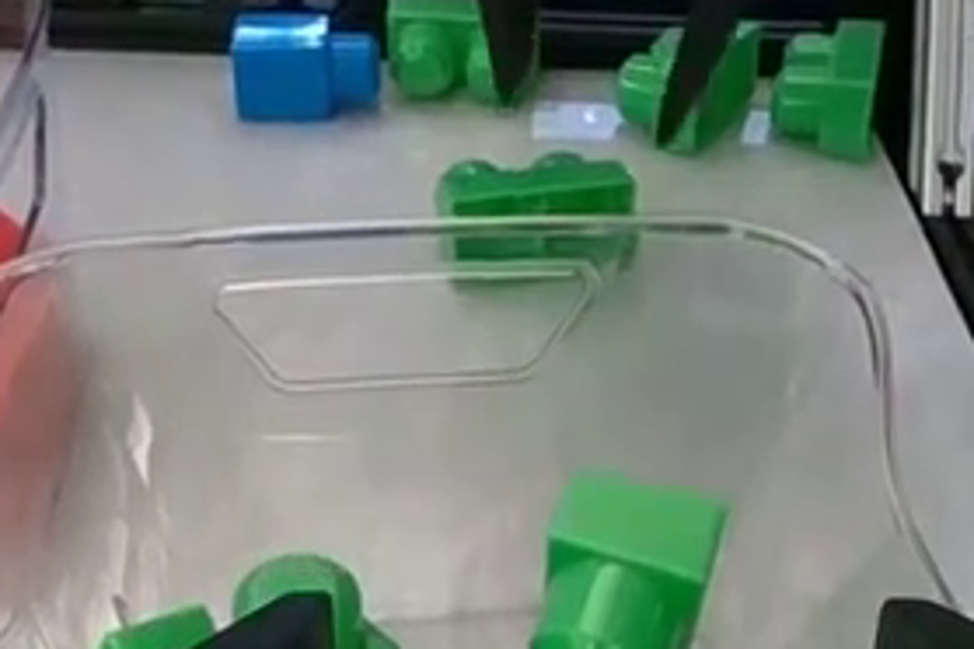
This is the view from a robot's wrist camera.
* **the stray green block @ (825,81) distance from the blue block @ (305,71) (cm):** 20.7
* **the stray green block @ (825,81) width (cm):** 3.8
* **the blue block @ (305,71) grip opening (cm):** 4.0
